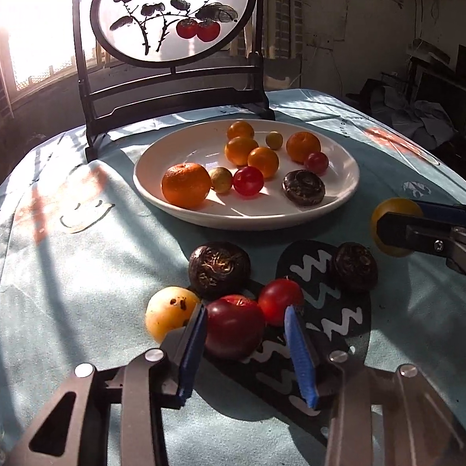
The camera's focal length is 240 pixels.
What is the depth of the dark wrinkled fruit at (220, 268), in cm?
17.0
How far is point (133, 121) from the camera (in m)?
0.384
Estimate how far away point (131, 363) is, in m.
0.070
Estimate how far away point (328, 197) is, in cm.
23.9
